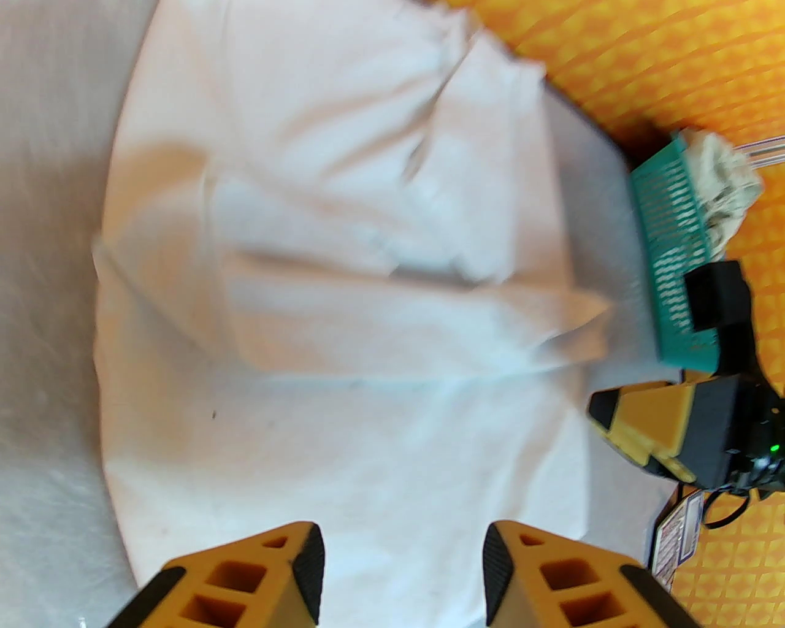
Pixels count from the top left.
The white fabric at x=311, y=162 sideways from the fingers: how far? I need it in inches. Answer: 1.1 left
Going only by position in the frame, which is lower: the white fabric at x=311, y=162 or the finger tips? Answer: the finger tips
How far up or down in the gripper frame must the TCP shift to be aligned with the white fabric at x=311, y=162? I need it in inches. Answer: 2.7 up
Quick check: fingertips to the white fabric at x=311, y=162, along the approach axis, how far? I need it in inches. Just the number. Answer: 5.5
